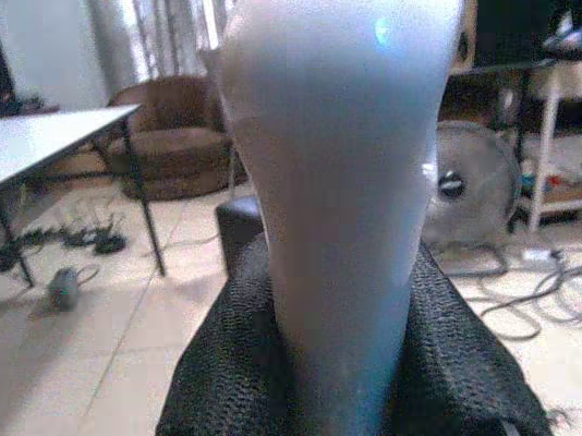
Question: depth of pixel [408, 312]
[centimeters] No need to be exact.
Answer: Approx. 6 cm.

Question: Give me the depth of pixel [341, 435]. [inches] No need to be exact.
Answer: Approx. 3 in.

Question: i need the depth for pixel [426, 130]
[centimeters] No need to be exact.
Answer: Approx. 6 cm.

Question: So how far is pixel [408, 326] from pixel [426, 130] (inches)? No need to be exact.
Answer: Approx. 1 in.

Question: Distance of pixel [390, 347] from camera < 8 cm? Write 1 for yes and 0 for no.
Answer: 1

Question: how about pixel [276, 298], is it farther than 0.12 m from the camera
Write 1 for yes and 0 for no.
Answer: 0

